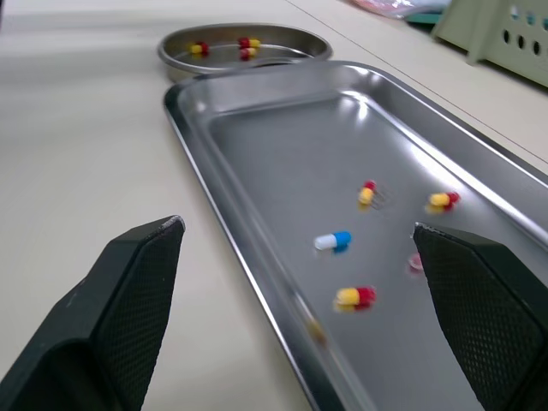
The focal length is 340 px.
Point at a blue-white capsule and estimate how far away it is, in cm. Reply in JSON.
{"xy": [336, 240], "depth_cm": 18.8}
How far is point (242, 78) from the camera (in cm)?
27.9
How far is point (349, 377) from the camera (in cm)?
14.1
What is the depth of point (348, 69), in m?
0.311
